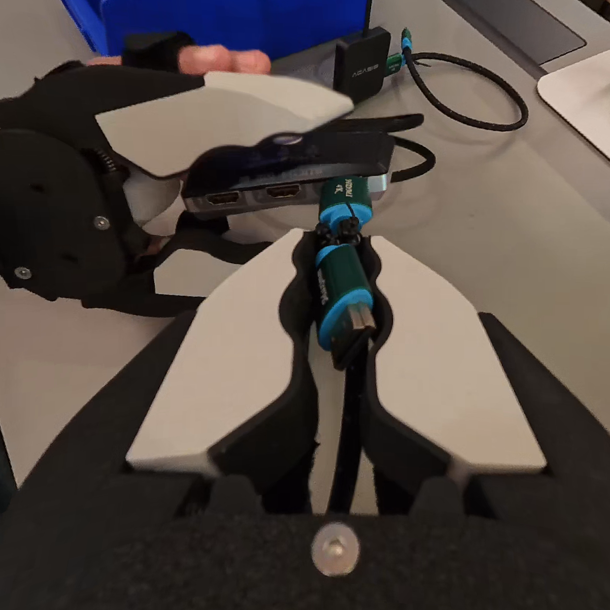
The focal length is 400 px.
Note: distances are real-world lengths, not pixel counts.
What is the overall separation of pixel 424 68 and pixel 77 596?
0.502m

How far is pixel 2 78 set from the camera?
39.8cm

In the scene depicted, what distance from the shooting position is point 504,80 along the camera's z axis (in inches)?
15.83

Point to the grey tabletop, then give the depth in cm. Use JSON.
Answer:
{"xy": [559, 287], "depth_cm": 31.3}

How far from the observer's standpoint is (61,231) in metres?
0.165

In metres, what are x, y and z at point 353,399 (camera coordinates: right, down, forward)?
(0.013, 0.023, 0.102)

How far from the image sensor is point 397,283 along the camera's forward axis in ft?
0.331

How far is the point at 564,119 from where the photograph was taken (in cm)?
38.8

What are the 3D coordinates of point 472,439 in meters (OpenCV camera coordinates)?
(0.028, 0.022, 0.066)

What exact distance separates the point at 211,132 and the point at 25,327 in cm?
23.7

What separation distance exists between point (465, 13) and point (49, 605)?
0.622 m

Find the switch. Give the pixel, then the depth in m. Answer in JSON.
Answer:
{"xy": [287, 167], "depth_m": 0.163}

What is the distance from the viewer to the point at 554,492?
0.191 feet

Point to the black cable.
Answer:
[346,430]

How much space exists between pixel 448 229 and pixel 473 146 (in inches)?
4.32

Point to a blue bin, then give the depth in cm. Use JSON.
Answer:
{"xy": [225, 6], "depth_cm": 33.6}

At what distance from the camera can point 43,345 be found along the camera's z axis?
297 millimetres

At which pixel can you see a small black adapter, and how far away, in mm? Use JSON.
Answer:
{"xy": [361, 64], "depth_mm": 354}

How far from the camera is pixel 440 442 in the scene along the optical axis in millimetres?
66
